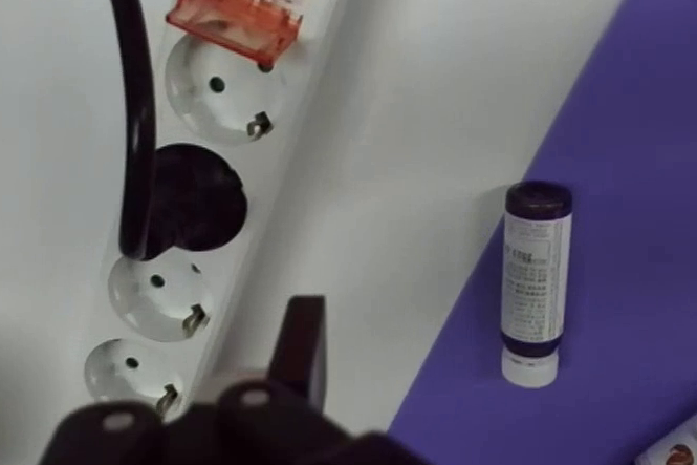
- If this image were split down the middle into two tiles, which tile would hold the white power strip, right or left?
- Left.
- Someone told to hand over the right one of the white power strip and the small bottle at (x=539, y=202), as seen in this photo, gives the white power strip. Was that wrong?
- Yes.
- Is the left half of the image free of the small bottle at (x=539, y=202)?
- Yes.
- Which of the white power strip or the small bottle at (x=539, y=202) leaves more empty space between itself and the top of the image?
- The small bottle.
